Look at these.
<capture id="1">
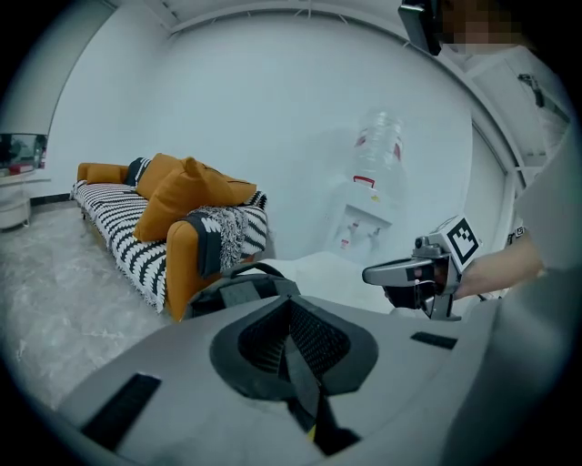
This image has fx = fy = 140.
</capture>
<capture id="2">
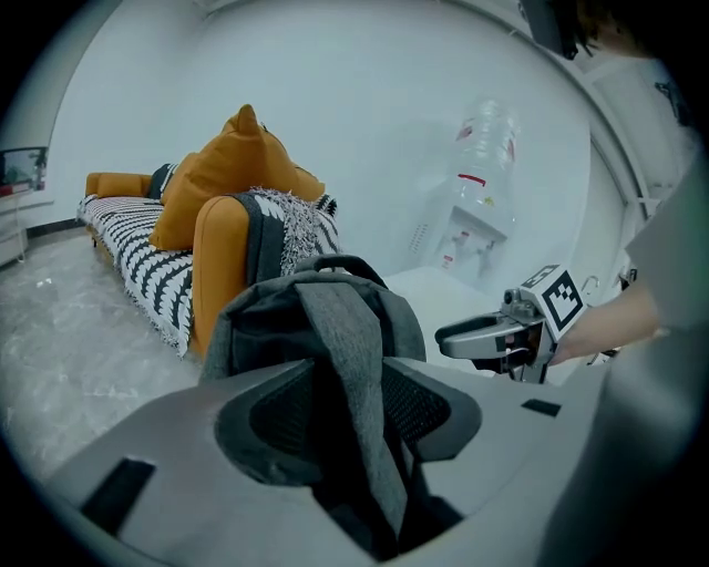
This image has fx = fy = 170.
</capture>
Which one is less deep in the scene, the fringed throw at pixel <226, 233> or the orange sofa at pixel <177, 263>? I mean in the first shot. orange sofa
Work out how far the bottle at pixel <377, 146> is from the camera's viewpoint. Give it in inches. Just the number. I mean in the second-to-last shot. 21.7
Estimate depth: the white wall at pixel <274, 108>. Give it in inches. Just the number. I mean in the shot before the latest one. 32.1
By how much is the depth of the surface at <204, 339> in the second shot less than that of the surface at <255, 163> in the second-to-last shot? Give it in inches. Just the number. 27.0
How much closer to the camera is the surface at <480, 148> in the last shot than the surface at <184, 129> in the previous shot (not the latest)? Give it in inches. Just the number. 18.3
